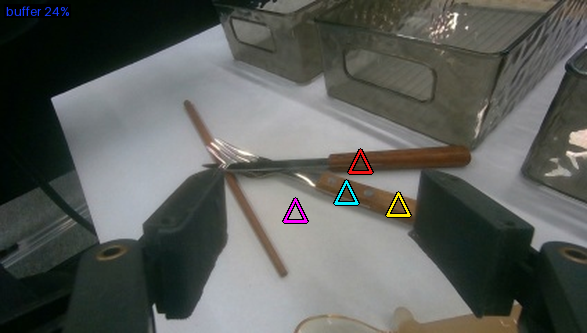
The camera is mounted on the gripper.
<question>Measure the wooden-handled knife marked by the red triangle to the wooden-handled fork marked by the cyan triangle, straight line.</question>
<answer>Approximately 3.1 cm</answer>
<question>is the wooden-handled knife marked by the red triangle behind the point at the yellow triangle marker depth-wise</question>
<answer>Yes</answer>
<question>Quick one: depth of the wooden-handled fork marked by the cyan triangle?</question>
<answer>Approximately 20.3 cm</answer>
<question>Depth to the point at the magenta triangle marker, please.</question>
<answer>Approximately 21.5 cm</answer>
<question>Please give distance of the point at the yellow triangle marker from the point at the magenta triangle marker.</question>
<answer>Approximately 7.0 cm</answer>
